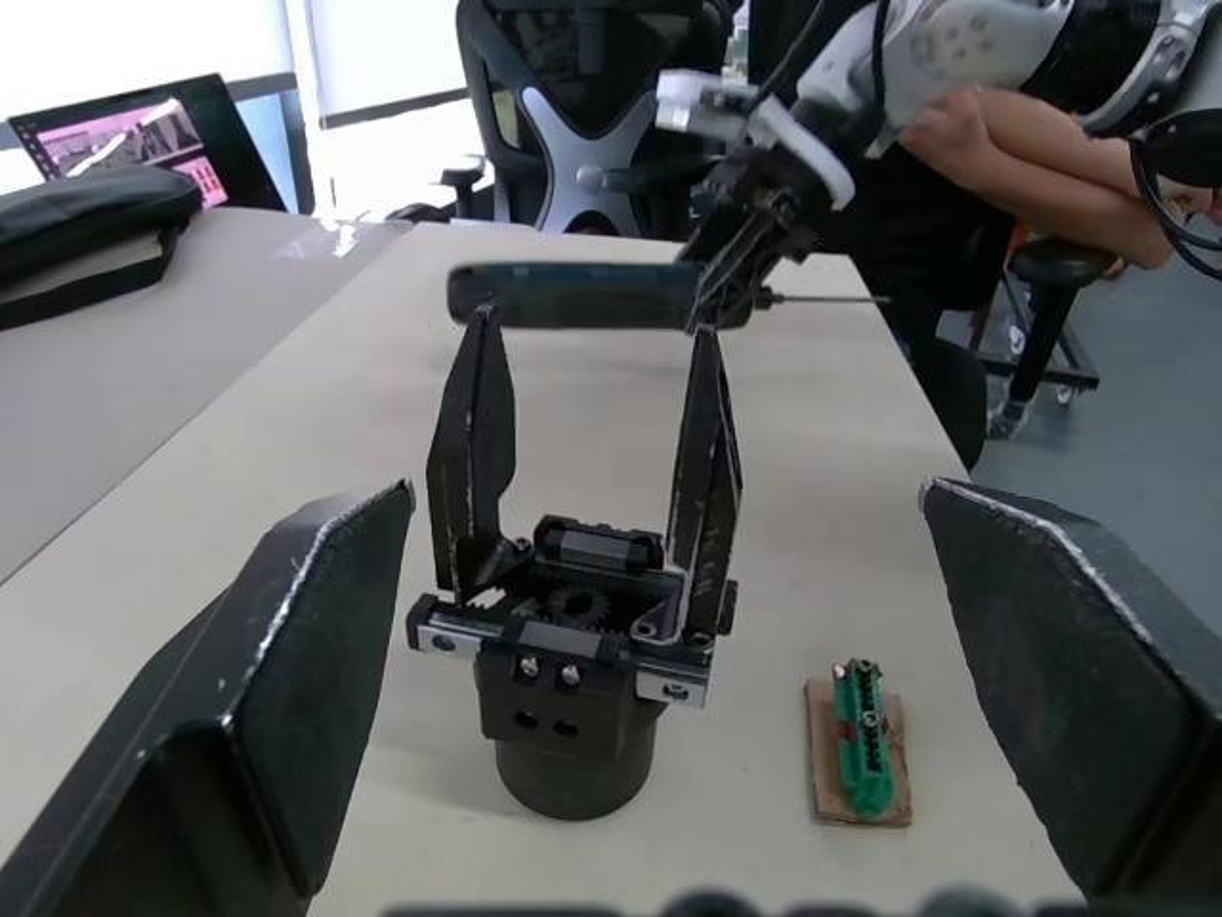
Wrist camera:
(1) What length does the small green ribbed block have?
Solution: Approximately 48 mm.
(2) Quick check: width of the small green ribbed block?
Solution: Looks like 14 mm.
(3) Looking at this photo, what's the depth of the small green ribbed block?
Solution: 219 mm or so.
